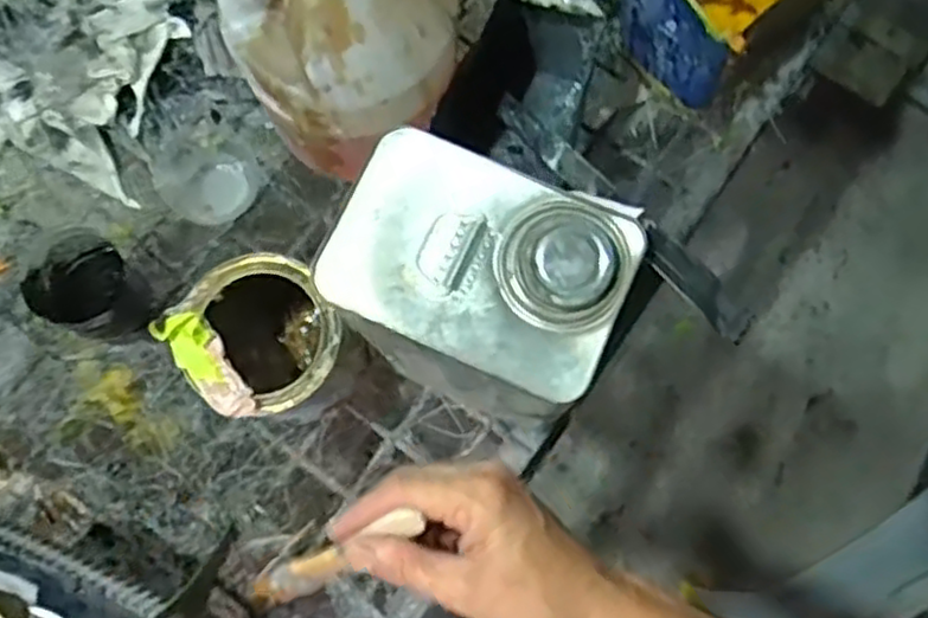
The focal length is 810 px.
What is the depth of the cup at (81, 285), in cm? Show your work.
Opposite edges: (47, 248), (140, 333)
Real size ≈ 9.8 cm
Apparent size = √((140 - 47)² + (333 - 248)²) = 126 px
Depth = focal length · real size / apparent size = 810 · 9.8 / 126 = 63.0 cm
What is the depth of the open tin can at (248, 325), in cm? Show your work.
Opposite edges: (210, 270), (321, 411)
Real size ≈ 13.1 cm
Apparent size = √((321 - 210)² + (411 - 270)²) = 179 px
Depth = focal length · real size / apparent size = 810 · 13.1 / 179 = 59.3 cm
